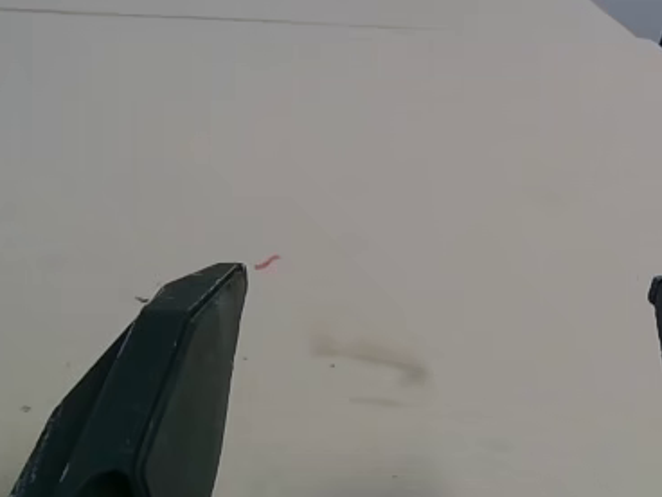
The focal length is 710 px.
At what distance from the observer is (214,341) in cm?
10.8

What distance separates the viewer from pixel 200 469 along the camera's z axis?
99mm

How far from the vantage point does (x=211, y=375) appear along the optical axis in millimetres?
106

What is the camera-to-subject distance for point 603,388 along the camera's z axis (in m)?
0.193

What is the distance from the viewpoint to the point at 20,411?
182 millimetres

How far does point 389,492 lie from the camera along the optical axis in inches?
6.47

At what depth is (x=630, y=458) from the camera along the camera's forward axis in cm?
17.4

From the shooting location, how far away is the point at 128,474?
7.5cm
